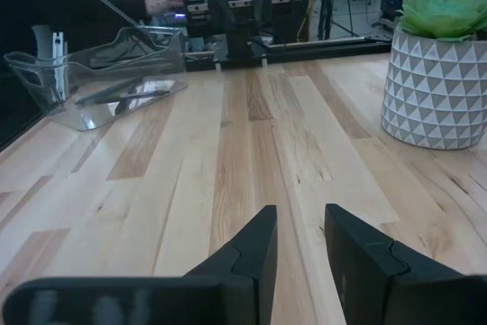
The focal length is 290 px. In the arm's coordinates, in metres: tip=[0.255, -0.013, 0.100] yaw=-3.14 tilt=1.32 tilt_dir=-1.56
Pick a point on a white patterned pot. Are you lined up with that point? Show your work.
White patterned pot: at (447, 77)
Going straight down, the gripper lands: below the picture
Offset right in the picture: about 0.171 m
Offset up in the picture: about 0.226 m
Picture right, in the arm's axes = (cos(yaw), sin(yaw)) = (cos(-3.14), sin(-3.14)) = (-1.000, -0.002)
Picture up, in the arm's axes = (-sin(yaw), cos(yaw)) = (0.002, -1.000)
Move = offset right * picture right + offset up * picture up = 0.171 * (-1.000, -0.002) + 0.226 * (0.002, -1.000) = (-0.171, -0.226) m
Goal = tip + move = (0.255, -0.013) + (-0.171, -0.226) = (0.084, -0.239) m
Distance to move = sqrt((-0.171)^2 + (-0.226)^2) = 0.283 m
Lined up (within 0.02 m)? 0.283 >= 0.02, so no
